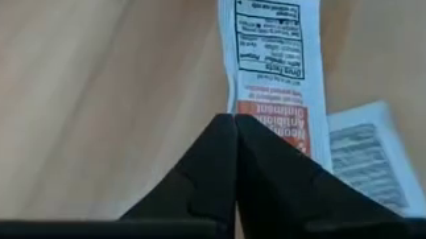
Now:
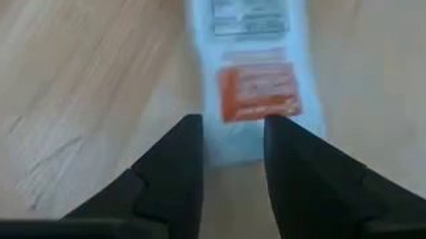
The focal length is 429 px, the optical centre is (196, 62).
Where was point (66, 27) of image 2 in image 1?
hidden
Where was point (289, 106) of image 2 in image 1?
moved
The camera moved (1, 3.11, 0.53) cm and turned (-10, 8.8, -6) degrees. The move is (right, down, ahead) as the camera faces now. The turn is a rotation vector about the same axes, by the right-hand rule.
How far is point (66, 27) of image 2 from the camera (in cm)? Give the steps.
Same point in image 1: hidden, so can't triangulate
Depth by eye: about 12.0 cm
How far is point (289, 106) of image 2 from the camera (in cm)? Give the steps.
Same point in image 1: it moved, so can't triangulate
Depth by eye: about 11.4 cm
